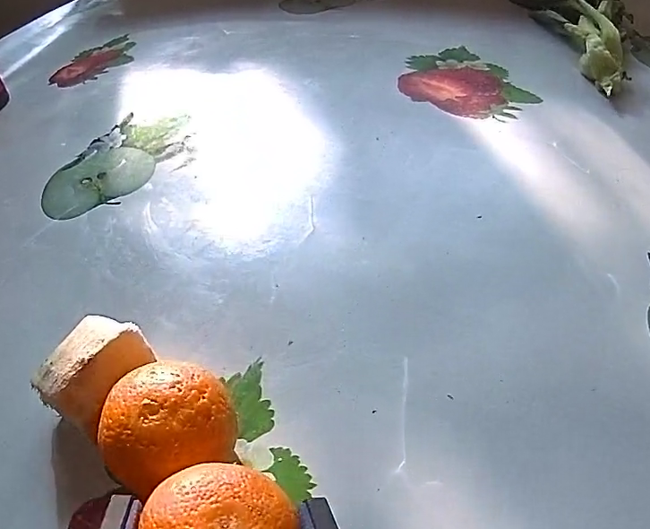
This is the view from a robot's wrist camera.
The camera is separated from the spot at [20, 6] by 62 inches.
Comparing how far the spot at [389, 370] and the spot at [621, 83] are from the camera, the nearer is the spot at [389, 370].
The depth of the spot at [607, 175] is 8 inches.
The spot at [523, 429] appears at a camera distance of 5 inches.
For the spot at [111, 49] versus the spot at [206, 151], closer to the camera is the spot at [206, 151].
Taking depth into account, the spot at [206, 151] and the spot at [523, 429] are 7 inches apart.
